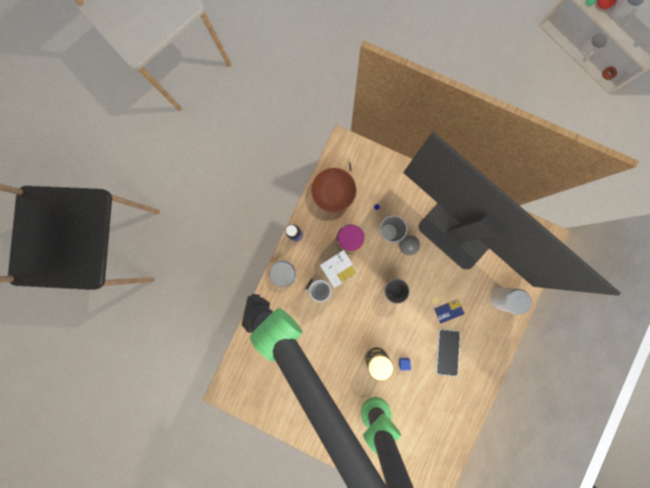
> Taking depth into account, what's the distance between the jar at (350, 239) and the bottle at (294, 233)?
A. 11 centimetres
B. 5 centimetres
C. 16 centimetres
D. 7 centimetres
C
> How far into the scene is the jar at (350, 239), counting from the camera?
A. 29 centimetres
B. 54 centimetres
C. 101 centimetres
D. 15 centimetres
C
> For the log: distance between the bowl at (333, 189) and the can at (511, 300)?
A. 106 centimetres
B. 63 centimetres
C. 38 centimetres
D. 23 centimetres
B
